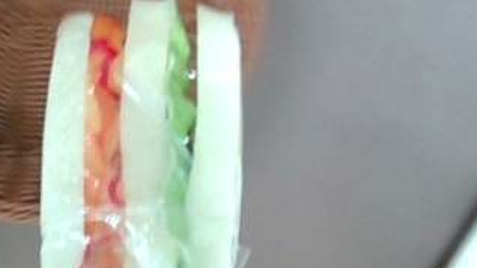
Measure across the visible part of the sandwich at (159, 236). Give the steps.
Physical span ≈ 4.2 cm
Endpoints: (41, 236), (238, 236)
Span in pixels = 238 − 41 = 197 px
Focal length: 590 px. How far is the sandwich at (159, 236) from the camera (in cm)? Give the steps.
Distance from the camera = focal length × physical span / span in pixels = 590 × 4.2 / 197 = 12.6 cm
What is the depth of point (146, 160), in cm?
12.5
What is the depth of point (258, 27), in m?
0.347
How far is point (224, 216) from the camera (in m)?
0.130
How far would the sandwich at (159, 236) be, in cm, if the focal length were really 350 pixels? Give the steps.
Distance from the camera = focal length × physical span / span in pixels = 350 × 4.2 / 197 = 7.5 cm
